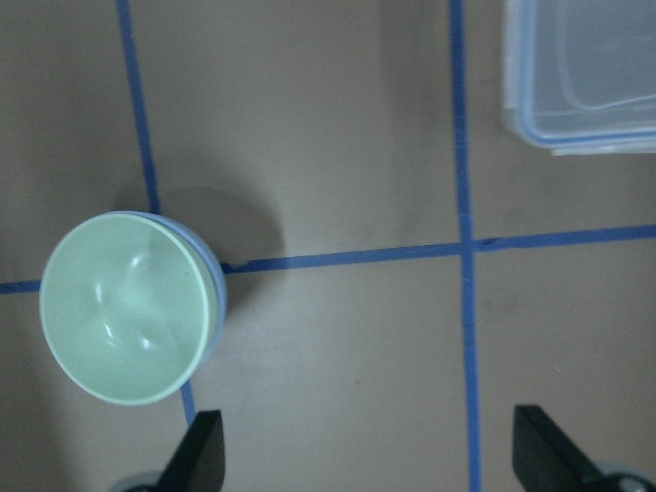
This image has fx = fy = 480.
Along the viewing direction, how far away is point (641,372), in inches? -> Somewhere near 14.5 in.
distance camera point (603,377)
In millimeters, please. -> Around 373 mm.
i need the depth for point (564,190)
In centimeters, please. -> Maybe 34.6 cm.
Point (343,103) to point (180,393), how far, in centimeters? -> I'd say 28.2 cm.
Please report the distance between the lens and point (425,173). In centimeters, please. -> Point (425,173) sits about 35.5 cm away.
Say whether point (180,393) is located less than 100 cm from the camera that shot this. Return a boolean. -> true
